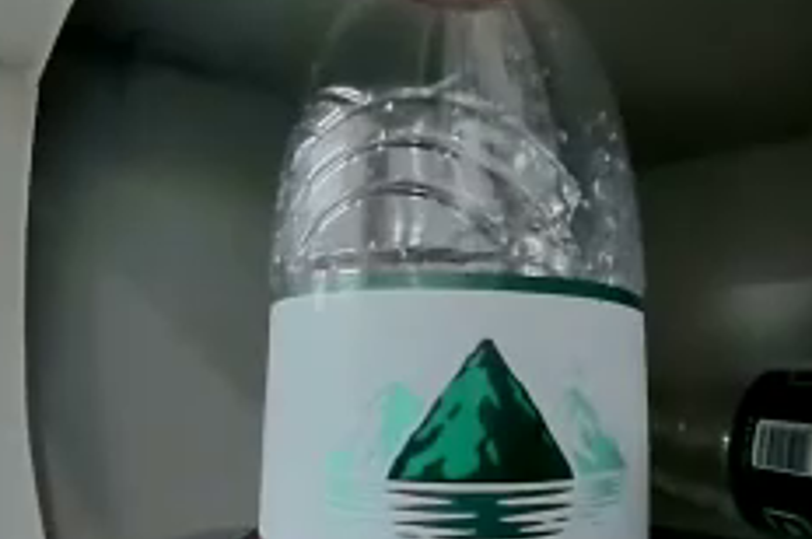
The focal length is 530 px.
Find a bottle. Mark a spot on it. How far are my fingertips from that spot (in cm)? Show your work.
Where the fingertips would meet: pixel (420, 509), depth ≈ 10.7 cm
Bottle: pixel (456, 397), depth ≈ 7.0 cm
Ahead = object depth − fingertip depth = 7.0 − 10.7 = -3.7 cm
Right of the fingertips ≈ 0.7 cm
Down from the fingertips ≈ -3.5 cm
Distance = √(ahead² + right² + down²) = √((-3.7)² + 0.7² + (-3.5)²) = 5.1 cm
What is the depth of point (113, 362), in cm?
16.5
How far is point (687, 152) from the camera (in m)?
0.34
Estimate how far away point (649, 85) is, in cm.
23.0
